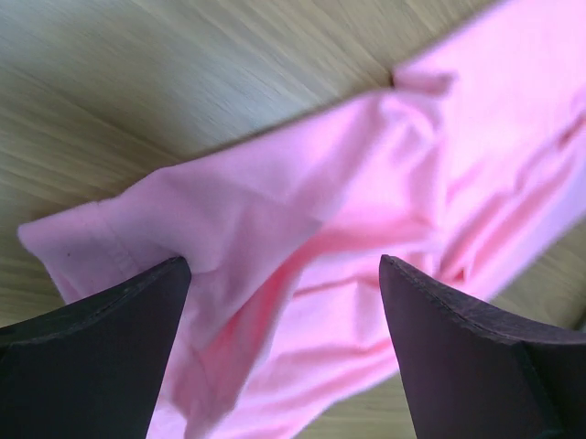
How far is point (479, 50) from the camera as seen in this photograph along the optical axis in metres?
0.170

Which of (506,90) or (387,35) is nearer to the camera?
(387,35)

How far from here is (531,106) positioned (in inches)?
8.11

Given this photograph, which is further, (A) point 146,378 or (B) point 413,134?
(B) point 413,134

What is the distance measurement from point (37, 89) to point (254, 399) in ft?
0.510

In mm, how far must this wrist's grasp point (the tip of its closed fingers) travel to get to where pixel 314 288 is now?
25

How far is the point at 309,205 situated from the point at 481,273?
0.551 feet

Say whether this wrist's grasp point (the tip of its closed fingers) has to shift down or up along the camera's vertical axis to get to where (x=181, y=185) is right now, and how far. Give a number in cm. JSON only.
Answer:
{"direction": "up", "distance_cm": 3.0}

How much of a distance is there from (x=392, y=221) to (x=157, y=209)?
113 mm

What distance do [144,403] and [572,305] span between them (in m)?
0.442

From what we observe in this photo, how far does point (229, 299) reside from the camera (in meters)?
0.151

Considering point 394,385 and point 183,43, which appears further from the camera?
point 394,385

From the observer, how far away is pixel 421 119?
0.162 meters

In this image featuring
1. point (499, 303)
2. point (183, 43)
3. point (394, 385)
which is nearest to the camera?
point (183, 43)

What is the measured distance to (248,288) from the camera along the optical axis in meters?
0.151

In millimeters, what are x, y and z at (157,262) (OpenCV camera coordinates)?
(-53, 15, 137)

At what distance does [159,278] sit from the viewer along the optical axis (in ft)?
0.400

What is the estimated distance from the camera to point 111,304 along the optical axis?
93 millimetres

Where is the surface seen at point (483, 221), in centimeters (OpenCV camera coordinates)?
(12.1, -0.2, 23.0)

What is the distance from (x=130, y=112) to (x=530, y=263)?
312 millimetres

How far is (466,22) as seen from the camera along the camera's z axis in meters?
0.159

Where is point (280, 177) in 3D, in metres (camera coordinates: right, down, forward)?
(-0.006, -0.019, 0.143)

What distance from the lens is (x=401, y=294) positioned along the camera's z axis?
12.1 cm

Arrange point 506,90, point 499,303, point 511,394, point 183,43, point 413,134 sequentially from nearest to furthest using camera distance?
1. point 511,394
2. point 183,43
3. point 413,134
4. point 506,90
5. point 499,303

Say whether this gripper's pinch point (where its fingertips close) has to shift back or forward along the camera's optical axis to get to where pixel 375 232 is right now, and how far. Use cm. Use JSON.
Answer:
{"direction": "forward", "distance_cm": 2.7}

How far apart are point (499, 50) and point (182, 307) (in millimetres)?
193

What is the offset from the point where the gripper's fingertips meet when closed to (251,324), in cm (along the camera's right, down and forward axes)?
(-1.4, 2.7, 0.7)
